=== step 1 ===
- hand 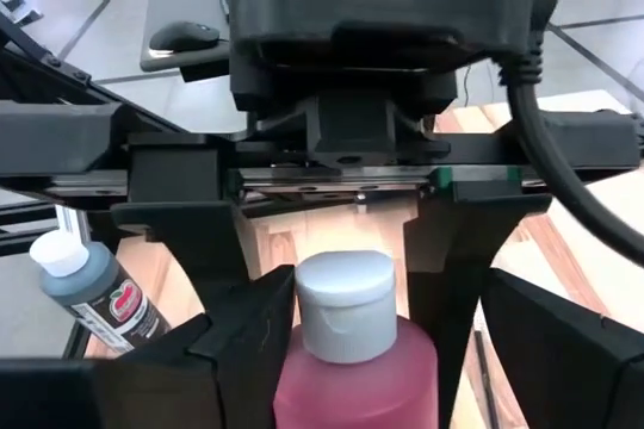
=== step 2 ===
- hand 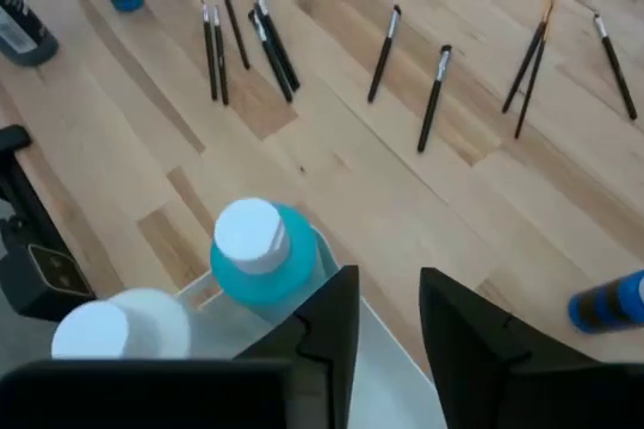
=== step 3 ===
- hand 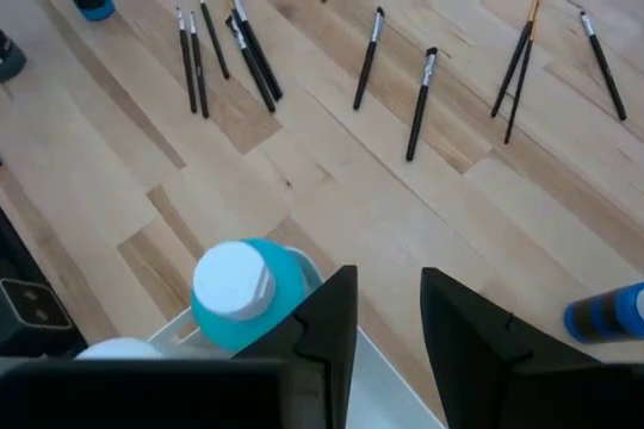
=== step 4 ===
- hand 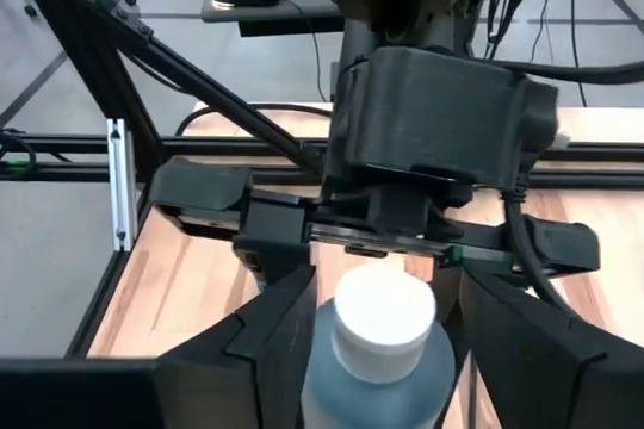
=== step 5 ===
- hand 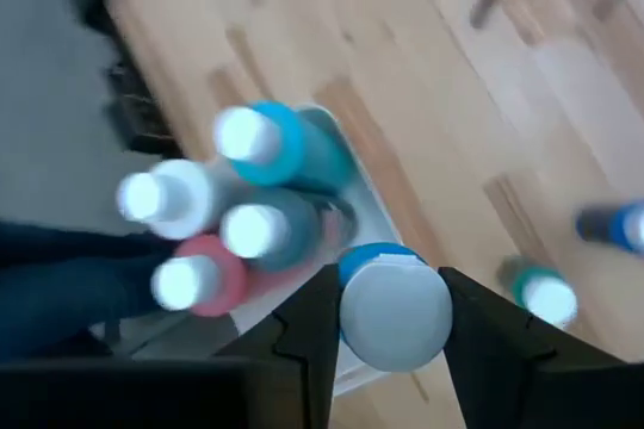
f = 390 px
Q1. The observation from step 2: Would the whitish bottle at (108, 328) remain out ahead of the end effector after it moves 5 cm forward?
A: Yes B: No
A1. B

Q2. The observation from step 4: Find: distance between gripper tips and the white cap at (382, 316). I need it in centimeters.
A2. 1.2 cm

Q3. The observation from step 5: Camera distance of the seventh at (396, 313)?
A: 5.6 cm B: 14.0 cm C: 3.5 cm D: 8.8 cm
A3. D

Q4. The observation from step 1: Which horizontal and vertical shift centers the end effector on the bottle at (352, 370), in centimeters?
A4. 1.1 cm left; 1.8 cm down

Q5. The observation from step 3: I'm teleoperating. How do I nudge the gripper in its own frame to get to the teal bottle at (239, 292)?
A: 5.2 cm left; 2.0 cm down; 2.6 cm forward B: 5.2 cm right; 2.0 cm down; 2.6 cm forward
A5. A

